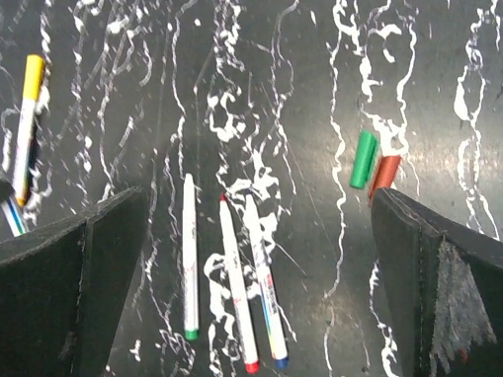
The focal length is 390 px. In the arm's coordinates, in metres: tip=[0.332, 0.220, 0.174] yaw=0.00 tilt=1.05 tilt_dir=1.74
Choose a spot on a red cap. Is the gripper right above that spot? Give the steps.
Red cap: pixel (252, 368)
Where the gripper would land: (320, 202)
Error right in the image ~ -0.051 m
Error up in the image ~ -0.123 m
Image right, in the arm's axes = (cos(yaw), sin(yaw)) = (cos(0.00), sin(0.00)) = (1.000, 0.000)
Image up, in the arm's axes = (-sin(yaw), cos(yaw)) = (0.000, 1.000)
Move = error right * image right + error up * image up = -0.051 * (1.000, 0.000) + (-0.123) * (0.000, 1.000) = (-0.051, -0.123) m
New position = tip + move = (0.332, 0.220) + (-0.051, -0.123) = (0.281, 0.097) m
Length of the move = sqrt((-0.051)**2 + (-0.123)**2) = 0.133 m
Lined up (within 0.02 m)? 0.133 >= 0.02, so no
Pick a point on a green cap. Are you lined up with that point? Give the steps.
Green cap: pixel (366, 147)
Where the gripper would land: (320, 202)
Error right in the image ~ 0.036 m
Error up in the image ~ 0.039 m
Image right, in the arm's axes = (cos(yaw), sin(yaw)) = (cos(0.00), sin(0.00)) = (1.000, 0.000)
Image up, in the arm's axes = (-sin(yaw), cos(yaw)) = (0.000, 1.000)
Move = error right * image right + error up * image up = 0.036 * (1.000, 0.000) + 0.039 * (0.000, 1.000) = (0.036, 0.039) m
New position = tip + move = (0.332, 0.220) + (0.036, 0.039) = (0.368, 0.259) m
Length of the move = sqrt(0.036**2 + 0.039**2) = 0.053 m
Lined up (within 0.02 m)? 0.053 >= 0.02, so no
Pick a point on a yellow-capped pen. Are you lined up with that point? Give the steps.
Yellow-capped pen: pixel (35, 68)
Where the gripper would land: (320, 202)
Error right in the image ~ -0.264 m
Error up in the image ~ 0.124 m
Image right, in the arm's axes = (cos(yaw), sin(yaw)) = (cos(0.00), sin(0.00)) = (1.000, 0.000)
Image up, in the arm's axes = (-sin(yaw), cos(yaw)) = (0.000, 1.000)
Move = error right * image right + error up * image up = -0.264 * (1.000, 0.000) + 0.124 * (0.000, 1.000) = (-0.264, 0.124) m
New position = tip + move = (0.332, 0.220) + (-0.264, 0.124) = (0.068, 0.344) m
Length of the move = sqrt((-0.264)**2 + 0.124**2) = 0.292 m
Lined up (within 0.02 m)? 0.292 >= 0.02, so no
